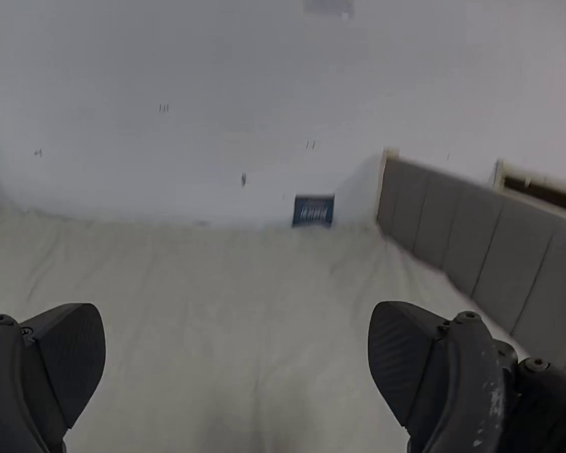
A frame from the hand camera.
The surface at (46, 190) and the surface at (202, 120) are 0.836 m apart.
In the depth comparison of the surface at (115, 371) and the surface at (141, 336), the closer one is the surface at (115, 371).
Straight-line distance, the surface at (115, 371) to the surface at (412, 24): 1.613 m.
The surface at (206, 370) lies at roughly 0.467 m from the camera.
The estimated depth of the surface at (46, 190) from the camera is 1.026 m.
